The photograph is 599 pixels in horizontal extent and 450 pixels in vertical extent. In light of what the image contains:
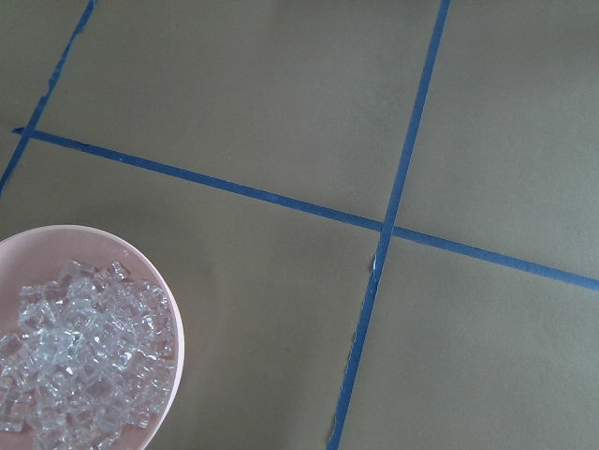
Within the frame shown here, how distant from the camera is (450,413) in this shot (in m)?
0.387

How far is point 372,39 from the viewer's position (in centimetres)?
48.9

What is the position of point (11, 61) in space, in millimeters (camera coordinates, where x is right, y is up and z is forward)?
(-335, 188, 499)

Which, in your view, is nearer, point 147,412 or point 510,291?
point 147,412

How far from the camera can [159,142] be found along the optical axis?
0.466m

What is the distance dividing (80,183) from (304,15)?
0.312m

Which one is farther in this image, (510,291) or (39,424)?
(510,291)

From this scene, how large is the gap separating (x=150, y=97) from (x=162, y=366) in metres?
0.288

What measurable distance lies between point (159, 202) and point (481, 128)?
34.5cm

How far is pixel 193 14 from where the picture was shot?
19.95 inches

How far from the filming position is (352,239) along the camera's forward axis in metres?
0.431

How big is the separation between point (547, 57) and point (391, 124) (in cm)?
19.1

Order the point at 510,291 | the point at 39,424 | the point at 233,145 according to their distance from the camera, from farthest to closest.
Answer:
the point at 233,145 → the point at 510,291 → the point at 39,424

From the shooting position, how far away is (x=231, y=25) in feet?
1.642

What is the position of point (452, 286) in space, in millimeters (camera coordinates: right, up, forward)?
(146, -60, 415)

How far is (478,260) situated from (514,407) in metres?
0.134

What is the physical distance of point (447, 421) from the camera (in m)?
0.385

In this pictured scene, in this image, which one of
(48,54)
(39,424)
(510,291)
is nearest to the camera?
(39,424)

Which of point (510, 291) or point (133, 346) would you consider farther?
point (510, 291)

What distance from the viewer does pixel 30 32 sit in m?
0.509

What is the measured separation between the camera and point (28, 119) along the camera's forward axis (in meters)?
0.478

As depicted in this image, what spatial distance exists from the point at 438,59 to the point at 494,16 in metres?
0.087

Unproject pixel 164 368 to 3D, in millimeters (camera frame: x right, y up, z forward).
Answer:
(-117, -124, 371)
